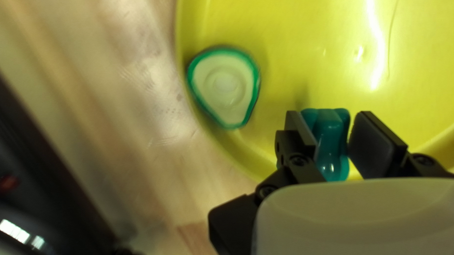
(1) camera to the green-rimmed white slice distance pls
a: 8.5 cm b: 16.6 cm
Solution: b
(2) Would the green-rimmed white slice make it through a 8 cm-wide passage?
a: No b: Yes
Solution: b
